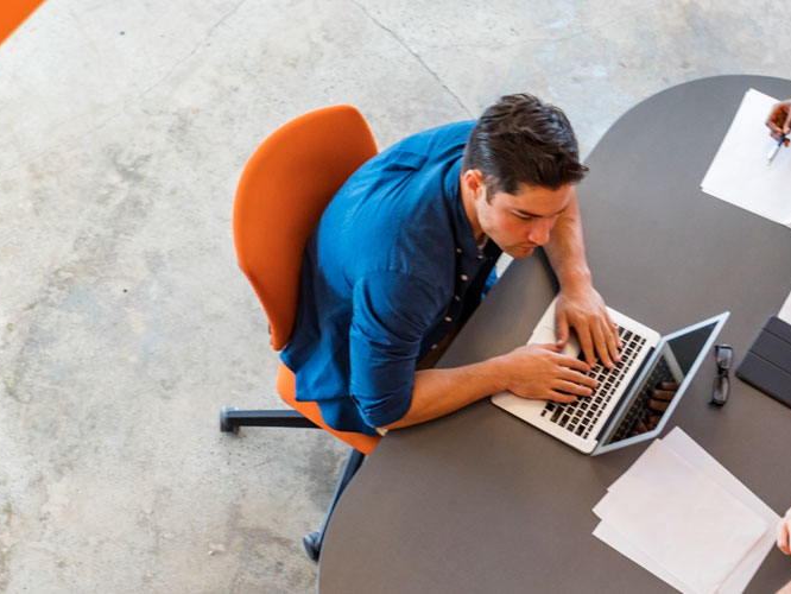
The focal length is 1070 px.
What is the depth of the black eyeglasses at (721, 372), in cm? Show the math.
Edges: (725, 344), (718, 407)
Real span ≈ 12.1 cm
Apparent span = √((725 - 718)² + (407 - 344)²) = 63 px
Depth = focal length × real span / apparent span = 1070 × 12.1 / 63 = 205.5 cm
